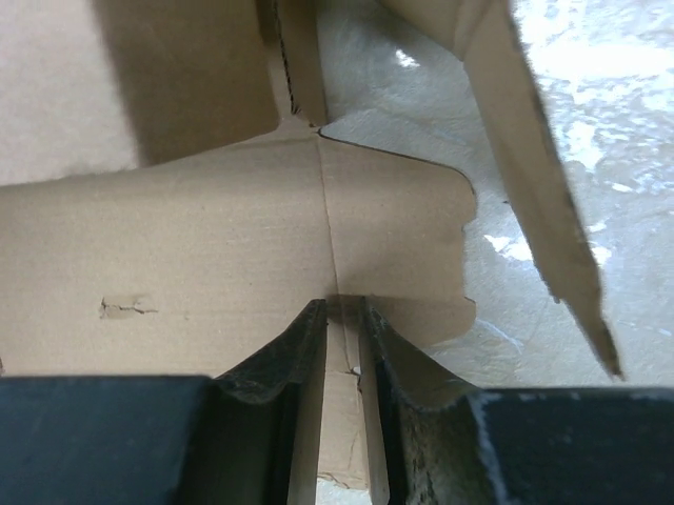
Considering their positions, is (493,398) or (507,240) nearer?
(493,398)

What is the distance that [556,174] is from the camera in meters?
0.12

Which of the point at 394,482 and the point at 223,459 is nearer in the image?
the point at 223,459

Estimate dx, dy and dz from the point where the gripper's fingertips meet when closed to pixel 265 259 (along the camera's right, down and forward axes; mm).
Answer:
(-28, -18, 4)

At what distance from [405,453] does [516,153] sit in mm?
99

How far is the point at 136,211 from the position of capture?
0.520 ft

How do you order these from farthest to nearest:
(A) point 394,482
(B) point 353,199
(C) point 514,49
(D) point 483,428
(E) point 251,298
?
1. (E) point 251,298
2. (B) point 353,199
3. (C) point 514,49
4. (A) point 394,482
5. (D) point 483,428

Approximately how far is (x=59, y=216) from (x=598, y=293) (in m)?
0.20

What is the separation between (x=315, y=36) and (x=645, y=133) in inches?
3.90

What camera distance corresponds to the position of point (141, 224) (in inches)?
6.29

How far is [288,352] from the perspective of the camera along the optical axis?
0.307 ft

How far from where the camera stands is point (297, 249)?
0.15 metres

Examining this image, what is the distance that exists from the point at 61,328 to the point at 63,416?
0.612 ft

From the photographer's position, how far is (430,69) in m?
0.12

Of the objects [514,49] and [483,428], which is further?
[514,49]

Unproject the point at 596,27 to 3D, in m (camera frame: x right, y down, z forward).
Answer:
(0.067, -0.062, 0.110)

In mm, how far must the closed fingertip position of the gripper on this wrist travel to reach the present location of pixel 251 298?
36

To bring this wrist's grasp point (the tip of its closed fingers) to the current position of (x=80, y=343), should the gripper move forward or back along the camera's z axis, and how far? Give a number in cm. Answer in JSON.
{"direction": "forward", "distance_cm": 3.6}

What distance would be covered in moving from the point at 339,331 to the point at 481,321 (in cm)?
5.2

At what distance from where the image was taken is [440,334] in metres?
0.15

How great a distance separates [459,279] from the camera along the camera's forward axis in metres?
0.14

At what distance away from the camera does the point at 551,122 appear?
12.0cm

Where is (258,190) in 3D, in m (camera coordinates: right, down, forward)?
(-0.030, -0.024, 0.145)

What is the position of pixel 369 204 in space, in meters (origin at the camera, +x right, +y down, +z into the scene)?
(0.008, -0.018, 0.139)

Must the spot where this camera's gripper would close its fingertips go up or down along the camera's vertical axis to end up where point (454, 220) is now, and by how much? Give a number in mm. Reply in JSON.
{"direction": "up", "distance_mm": 30}

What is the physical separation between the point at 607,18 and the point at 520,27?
0.85 inches

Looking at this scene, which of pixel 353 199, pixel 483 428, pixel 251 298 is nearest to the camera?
pixel 483 428
